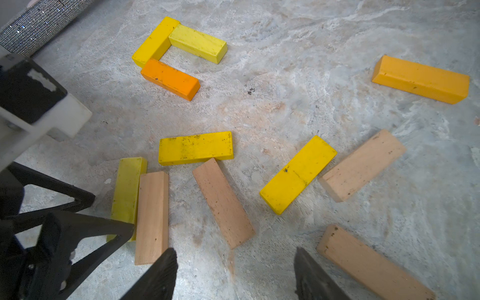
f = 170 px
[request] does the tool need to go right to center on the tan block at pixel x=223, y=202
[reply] Nope
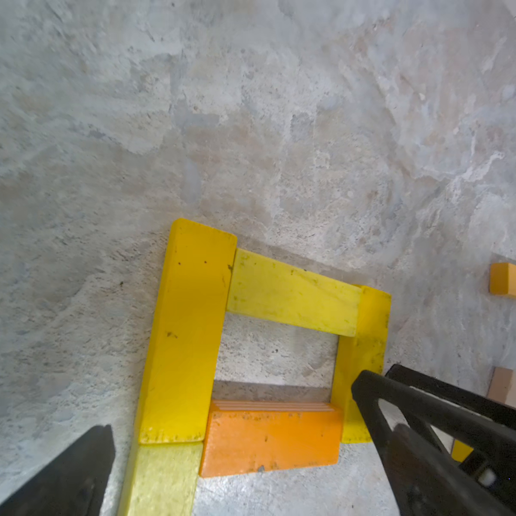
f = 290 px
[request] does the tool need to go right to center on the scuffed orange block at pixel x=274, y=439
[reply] Yep
